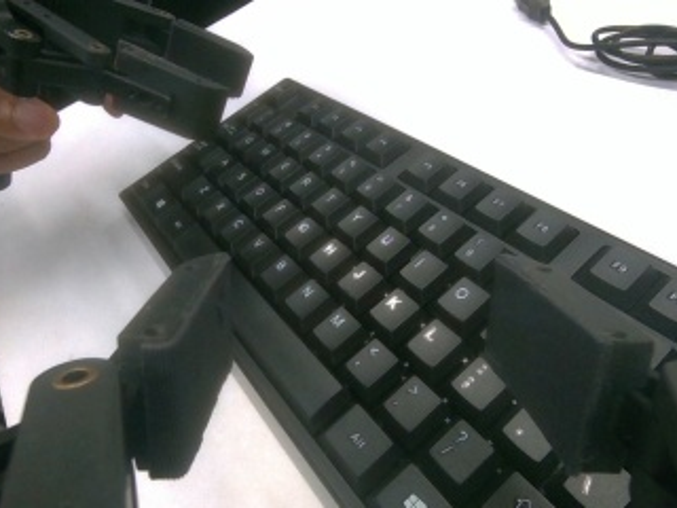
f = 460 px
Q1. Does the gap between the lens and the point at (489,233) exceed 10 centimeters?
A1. yes

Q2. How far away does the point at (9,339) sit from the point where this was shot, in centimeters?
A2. 22.7 centimeters

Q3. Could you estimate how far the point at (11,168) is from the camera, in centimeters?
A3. 22.7 centimeters

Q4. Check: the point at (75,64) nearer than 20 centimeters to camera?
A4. yes

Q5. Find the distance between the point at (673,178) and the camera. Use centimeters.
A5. 19.9 centimeters

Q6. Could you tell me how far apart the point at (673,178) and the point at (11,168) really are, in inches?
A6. 12.2 inches

